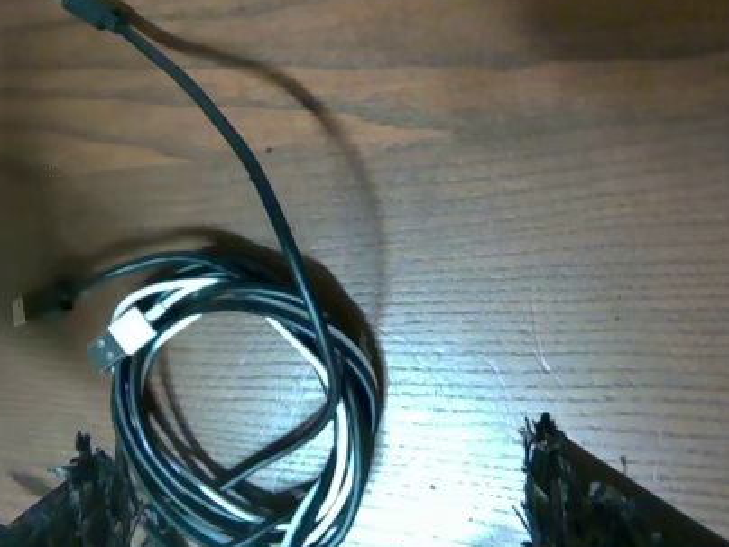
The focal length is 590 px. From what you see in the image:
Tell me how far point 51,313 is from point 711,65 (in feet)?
0.881

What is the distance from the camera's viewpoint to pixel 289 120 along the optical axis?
0.216 metres

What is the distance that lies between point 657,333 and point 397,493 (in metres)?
0.110

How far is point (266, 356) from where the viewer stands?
23.4cm

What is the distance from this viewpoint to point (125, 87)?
0.752ft

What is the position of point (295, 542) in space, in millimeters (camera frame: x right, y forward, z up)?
(-28, 230, -107)

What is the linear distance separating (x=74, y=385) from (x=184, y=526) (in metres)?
0.082

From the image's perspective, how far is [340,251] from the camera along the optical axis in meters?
0.219

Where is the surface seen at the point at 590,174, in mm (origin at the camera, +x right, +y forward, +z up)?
(72, 196, 32)

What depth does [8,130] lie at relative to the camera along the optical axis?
0.246 meters

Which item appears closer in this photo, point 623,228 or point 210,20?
point 623,228

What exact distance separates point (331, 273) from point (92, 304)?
4.40 inches

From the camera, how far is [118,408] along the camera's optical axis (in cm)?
24.3

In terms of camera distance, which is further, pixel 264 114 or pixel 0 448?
pixel 0 448

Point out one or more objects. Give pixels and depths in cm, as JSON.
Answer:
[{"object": "coil", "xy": [248, 414], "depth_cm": 24.0}]

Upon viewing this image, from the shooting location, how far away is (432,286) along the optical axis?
0.701 ft

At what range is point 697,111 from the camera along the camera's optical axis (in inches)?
7.34

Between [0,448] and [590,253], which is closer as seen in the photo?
[590,253]
